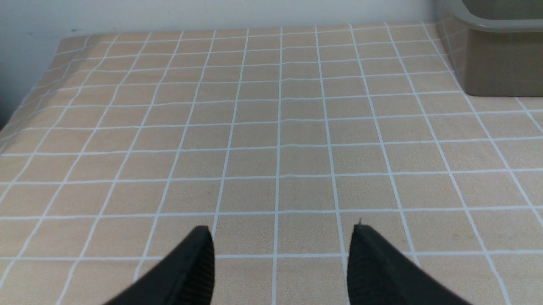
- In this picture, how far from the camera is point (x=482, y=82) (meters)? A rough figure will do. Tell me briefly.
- Point (x=482, y=82) sits 0.38 m from the camera.
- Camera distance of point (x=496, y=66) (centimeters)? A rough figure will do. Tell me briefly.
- From the lens, point (x=496, y=66) is about 36 cm away.
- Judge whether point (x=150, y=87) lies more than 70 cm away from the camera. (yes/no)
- No.
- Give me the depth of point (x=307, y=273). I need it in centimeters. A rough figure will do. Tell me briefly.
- The z-distance from the camera to point (x=307, y=273) is 26 cm.
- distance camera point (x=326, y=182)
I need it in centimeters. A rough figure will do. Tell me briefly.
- Relative to the camera, point (x=326, y=182) sits at a depth of 32 cm.
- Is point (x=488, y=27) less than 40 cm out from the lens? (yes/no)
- Yes.
